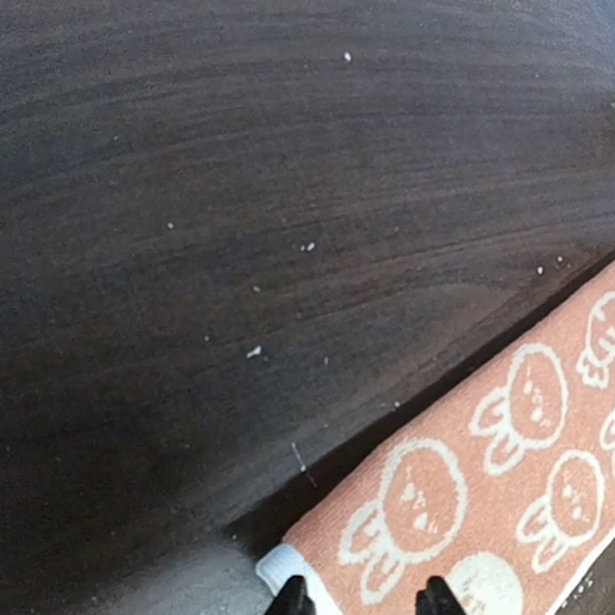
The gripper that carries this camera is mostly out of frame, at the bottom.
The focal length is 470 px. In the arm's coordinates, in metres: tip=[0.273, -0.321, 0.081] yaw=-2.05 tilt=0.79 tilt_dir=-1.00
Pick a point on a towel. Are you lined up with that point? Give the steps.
Towel: at (507, 486)
Spot straight below the gripper: (284, 550)
Offset right in the image ≈ 0.103 m
Offset up in the image ≈ 0.018 m
Image right, in the arm's axes = (cos(yaw), sin(yaw)) = (cos(-2.05), sin(-2.05)) = (-0.461, -0.887)
Image up, in the arm's axes = (-sin(yaw), cos(yaw)) = (0.887, -0.461)
Move = offset right × image right + offset up × image up = 0.103 × (-0.461, -0.887) + 0.018 × (0.887, -0.461) = (-0.032, -0.100) m
New position = tip + move = (0.273, -0.321) + (-0.032, -0.100) = (0.241, -0.421) m
Distance to move = √((-0.032)² + (-0.100)²) = 0.105 m
Lined up (within 0.02 m)? 0.105 ≥ 0.02, so no
